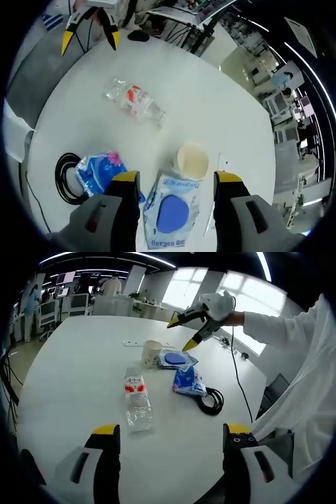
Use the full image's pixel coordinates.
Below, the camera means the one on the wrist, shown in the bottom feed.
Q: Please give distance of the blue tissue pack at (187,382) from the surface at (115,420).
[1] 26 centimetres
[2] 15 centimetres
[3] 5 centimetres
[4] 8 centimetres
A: 1
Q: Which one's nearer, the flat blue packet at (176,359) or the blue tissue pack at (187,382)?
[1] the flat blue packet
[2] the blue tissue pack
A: 2
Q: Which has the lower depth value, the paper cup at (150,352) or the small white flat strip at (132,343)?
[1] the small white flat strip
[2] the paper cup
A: 2
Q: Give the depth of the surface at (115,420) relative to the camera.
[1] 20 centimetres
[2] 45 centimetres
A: 1
